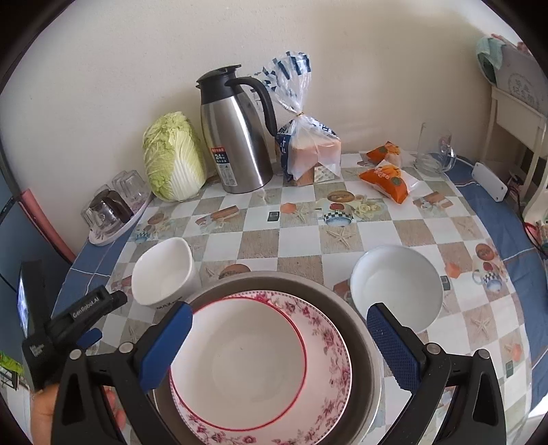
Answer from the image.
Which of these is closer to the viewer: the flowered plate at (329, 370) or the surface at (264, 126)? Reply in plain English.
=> Between the flowered plate at (329, 370) and the surface at (264, 126), the one more in the foreground is the flowered plate at (329, 370).
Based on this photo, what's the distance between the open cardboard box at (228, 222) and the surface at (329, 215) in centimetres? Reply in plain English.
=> The camera can't see the open cardboard box from here.
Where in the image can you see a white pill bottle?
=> I can't see the white pill bottle here.
